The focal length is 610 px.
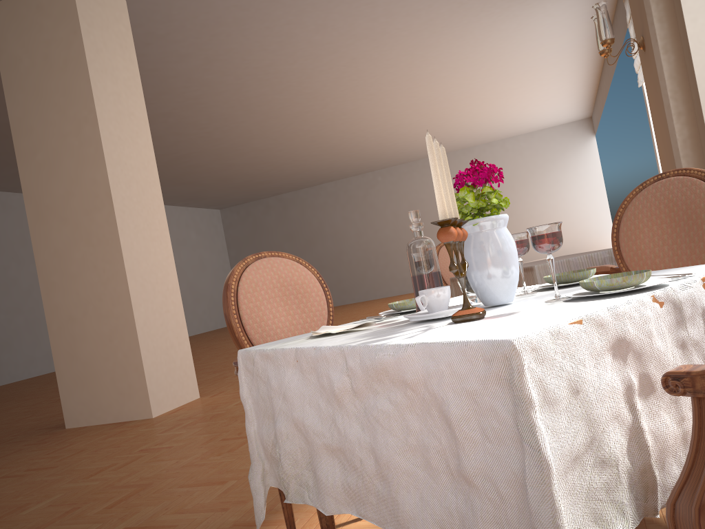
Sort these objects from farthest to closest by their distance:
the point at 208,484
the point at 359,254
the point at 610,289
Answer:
1. the point at 359,254
2. the point at 208,484
3. the point at 610,289

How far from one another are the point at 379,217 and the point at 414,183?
5.02 feet

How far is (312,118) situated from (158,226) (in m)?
7.15

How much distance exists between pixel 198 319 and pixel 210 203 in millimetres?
3741

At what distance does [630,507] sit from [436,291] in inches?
19.1

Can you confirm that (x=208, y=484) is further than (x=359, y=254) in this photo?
No

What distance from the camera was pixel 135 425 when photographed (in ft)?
15.2

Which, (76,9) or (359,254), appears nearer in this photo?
(76,9)

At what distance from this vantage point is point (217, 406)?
4.78 meters

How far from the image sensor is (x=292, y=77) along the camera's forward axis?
9.40m

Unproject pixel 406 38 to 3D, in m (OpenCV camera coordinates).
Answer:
(0.77, -3.32, 8.70)

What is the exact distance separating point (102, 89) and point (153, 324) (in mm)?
1948

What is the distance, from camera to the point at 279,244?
2052cm

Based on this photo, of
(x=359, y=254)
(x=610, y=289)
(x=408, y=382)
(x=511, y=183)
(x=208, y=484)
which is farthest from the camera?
(x=359, y=254)

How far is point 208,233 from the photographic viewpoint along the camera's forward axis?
66.4ft

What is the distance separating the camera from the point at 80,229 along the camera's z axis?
16.2ft

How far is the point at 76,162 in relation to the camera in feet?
16.2

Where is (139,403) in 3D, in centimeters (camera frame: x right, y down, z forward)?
(-169, 104, 485)

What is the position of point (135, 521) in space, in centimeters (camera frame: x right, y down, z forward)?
(-86, 99, 242)

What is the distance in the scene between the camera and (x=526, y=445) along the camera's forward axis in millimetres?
742

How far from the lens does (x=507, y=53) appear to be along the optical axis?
10.2 m

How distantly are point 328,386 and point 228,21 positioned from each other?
692 cm

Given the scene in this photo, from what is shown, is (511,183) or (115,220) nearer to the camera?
(115,220)
